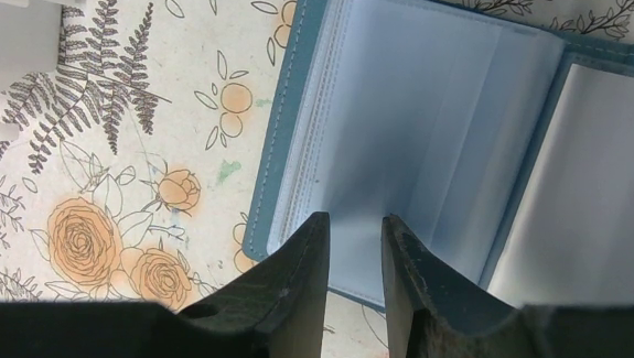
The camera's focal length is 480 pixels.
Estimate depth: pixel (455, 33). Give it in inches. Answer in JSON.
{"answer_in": 5.2}
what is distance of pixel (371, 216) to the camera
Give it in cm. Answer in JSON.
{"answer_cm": 14.9}
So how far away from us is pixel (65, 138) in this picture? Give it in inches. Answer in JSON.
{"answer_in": 8.2}
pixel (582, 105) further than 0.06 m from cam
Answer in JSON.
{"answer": true}
